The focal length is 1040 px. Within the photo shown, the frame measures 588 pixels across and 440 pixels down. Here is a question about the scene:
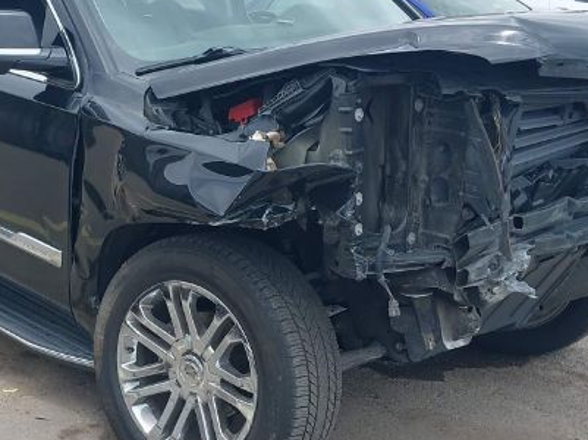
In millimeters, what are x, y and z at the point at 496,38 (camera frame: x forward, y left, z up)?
(2877, -540, 487)

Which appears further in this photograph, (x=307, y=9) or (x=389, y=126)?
(x=307, y=9)

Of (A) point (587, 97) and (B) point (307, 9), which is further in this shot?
(B) point (307, 9)

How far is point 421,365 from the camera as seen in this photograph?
4771mm

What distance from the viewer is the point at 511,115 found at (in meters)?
3.11

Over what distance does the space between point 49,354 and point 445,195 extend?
1.60m

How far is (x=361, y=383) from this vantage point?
14.9 ft

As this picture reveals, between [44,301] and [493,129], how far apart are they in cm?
191

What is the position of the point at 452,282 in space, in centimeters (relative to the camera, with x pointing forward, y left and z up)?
(318, -47, -19)

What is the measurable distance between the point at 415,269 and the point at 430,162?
32 cm

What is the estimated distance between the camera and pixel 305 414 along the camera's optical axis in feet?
10.5

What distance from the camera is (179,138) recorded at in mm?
3232

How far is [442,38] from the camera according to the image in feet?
9.51

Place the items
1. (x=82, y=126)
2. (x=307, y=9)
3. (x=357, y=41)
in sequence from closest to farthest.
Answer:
1. (x=357, y=41)
2. (x=82, y=126)
3. (x=307, y=9)

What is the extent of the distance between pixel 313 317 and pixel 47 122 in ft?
4.07

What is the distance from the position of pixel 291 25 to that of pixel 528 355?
1.90 metres

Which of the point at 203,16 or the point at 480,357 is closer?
the point at 203,16

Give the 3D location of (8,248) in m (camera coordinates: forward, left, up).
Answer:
(4.05, 1.13, -0.11)

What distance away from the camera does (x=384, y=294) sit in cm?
338

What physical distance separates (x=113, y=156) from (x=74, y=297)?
2.20 feet

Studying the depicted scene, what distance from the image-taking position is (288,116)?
320 cm

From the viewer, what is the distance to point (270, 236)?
3444mm

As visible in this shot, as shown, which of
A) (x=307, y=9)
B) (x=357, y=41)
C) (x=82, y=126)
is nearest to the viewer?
(x=357, y=41)
